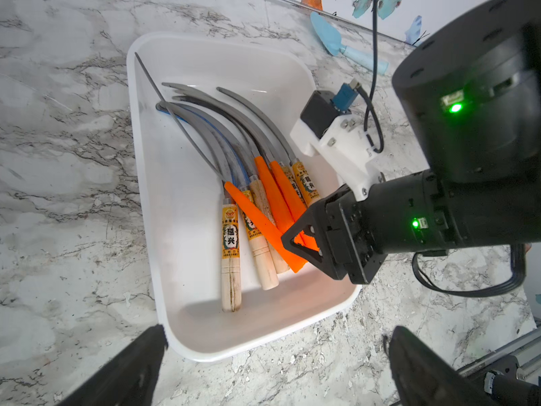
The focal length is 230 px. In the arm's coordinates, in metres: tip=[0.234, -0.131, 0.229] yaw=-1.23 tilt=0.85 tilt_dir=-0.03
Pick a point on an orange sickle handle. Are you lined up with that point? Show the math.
Orange sickle handle: pixel (268, 229)
Spot straight below the gripper: (206, 301)
Gap right in the picture ≈ 0.067 m
Gap up in the picture ≈ 0.083 m
Picture right, in the arm's axes = (cos(yaw), sin(yaw)) = (cos(-1.23), sin(-1.23)) = (0.334, -0.942)
Picture up, in the arm's axes = (-sin(yaw), cos(yaw)) = (0.942, 0.334)
Move = gap right × picture right + gap up × picture up = 0.067 × (0.334, -0.942) + 0.083 × (0.942, 0.334) = (0.101, -0.035) m
New position = tip + move = (0.234, -0.131) + (0.101, -0.035) = (0.335, -0.166) m
Distance to move = √(0.101² + (-0.035)²) = 0.107 m
Lined up (within 0.02 m)? 0.107 ≥ 0.02, so no
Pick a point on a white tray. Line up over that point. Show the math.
White tray: pixel (180, 189)
Spot straight below the gripper: (206, 301)
Gap right in the picture ≈ -0.046 m
Gap up in the picture ≈ 0.134 m
Picture right, in the arm's axes = (cos(yaw), sin(yaw)) = (cos(-1.23), sin(-1.23)) = (0.334, -0.942)
Picture up, in the arm's axes = (-sin(yaw), cos(yaw)) = (0.942, 0.334)
Move = gap right × picture right + gap up × picture up = -0.046 × (0.334, -0.942) + 0.134 × (0.942, 0.334) = (0.111, 0.088) m
New position = tip + move = (0.234, -0.131) + (0.111, 0.088) = (0.345, -0.043) m
Distance to move = √(0.111² + 0.088²) = 0.142 m
Lined up already (within 0.02 m)? 0.142 ≥ 0.02, so no
